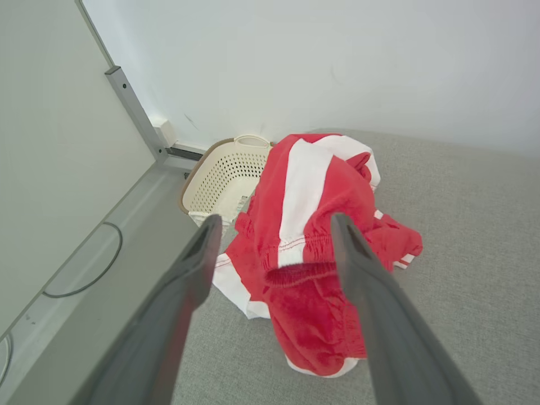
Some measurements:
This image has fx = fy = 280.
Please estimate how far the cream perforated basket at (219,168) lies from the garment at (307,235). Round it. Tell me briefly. Straight-line distance, the cream perforated basket at (219,168) to the garment at (307,235): 72 centimeters.
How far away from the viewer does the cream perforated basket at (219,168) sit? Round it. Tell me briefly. Measured from the camera, the cream perforated basket at (219,168) is 87 centimeters away.
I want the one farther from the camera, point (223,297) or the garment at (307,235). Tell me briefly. As for point (223,297) and the garment at (307,235), the farther away is point (223,297).
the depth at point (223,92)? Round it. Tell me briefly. The distance from the camera to point (223,92) is 78 centimeters.
